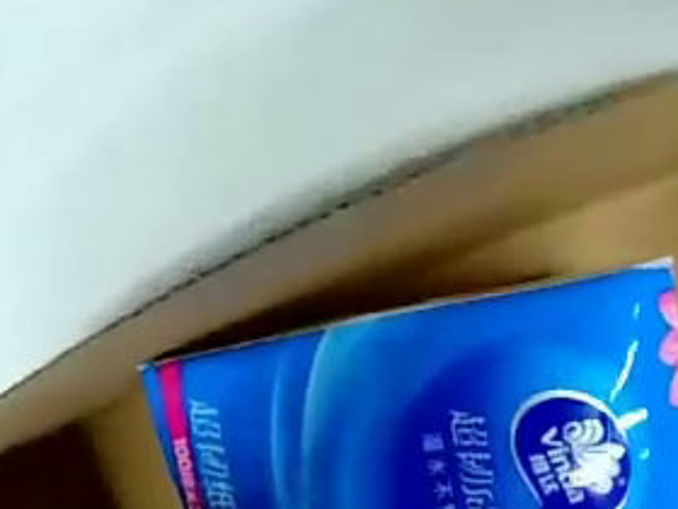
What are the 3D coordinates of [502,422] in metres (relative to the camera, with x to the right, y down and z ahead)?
(0.023, 0.024, 0.066)

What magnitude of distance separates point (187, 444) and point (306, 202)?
8.6 cm

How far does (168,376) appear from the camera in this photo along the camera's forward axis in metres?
0.080

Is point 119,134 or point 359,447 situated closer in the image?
point 359,447

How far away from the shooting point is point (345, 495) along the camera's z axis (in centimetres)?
7.0

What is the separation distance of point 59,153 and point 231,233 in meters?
0.082

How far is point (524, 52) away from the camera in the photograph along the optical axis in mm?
139

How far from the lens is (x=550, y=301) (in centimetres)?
6.8

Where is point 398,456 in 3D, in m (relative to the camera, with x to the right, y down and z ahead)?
(0.008, 0.029, 0.069)

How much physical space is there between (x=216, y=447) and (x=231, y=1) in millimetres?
145

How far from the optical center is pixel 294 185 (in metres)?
0.150

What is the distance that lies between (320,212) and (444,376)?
8.6 centimetres

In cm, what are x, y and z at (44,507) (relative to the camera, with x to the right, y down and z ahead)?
(-12.3, 9.4, 16.2)

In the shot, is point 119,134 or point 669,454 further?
point 119,134

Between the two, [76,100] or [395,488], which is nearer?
[395,488]

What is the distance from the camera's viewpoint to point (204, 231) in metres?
0.155

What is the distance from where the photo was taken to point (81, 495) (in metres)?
0.160

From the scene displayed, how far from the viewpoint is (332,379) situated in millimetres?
73

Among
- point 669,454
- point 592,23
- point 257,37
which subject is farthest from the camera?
point 257,37

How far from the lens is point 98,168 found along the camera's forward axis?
0.165 metres

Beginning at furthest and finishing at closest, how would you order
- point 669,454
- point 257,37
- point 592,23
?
point 257,37, point 592,23, point 669,454

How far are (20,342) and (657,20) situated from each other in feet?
0.828
